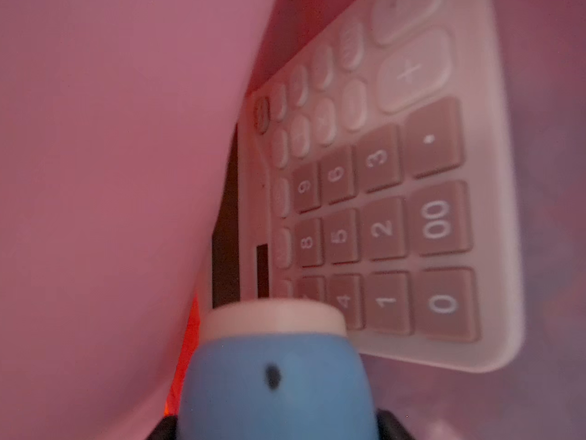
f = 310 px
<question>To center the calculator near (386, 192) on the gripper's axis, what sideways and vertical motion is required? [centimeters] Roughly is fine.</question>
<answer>right: 4, up: 6</answer>
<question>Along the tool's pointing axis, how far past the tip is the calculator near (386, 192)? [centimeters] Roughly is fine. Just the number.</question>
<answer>3</answer>
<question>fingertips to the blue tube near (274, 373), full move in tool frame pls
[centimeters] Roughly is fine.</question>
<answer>right: 0, up: 3, back: 1</answer>
